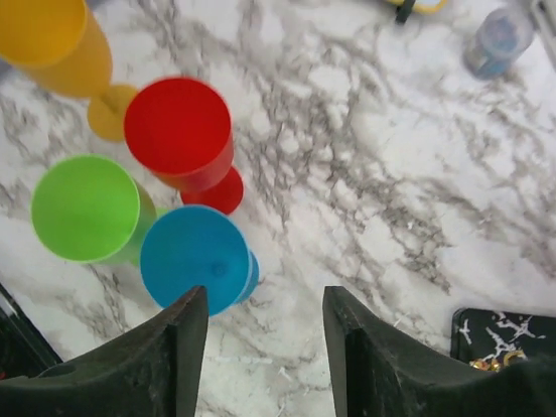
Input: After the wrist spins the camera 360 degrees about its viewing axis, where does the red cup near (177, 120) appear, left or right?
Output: left
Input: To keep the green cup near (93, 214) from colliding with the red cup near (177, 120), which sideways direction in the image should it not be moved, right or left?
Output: right
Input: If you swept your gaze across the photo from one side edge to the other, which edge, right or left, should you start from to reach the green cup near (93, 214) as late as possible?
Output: right
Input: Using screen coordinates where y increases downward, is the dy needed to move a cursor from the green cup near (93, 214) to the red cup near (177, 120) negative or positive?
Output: negative
